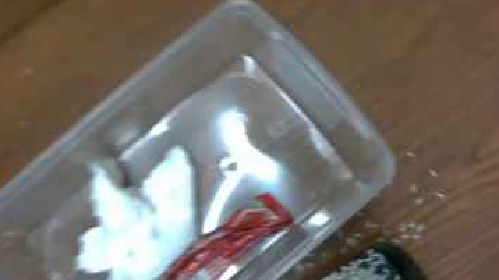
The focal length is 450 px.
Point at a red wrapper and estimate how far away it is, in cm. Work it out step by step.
Position in the image: (257, 220)
Edges: (211, 233), (232, 261)
Size in the image = √((232 − 211)² + (261 − 233)²) = 35 px
Physical size ≈ 3.3 cm
Distance from the camera = focal length × physical size ÷ size in the image = 450 × 3.3 ÷ 35 = 42.4 cm
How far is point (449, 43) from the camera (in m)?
0.434
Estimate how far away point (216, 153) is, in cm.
43.9
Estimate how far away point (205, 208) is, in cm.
43.2
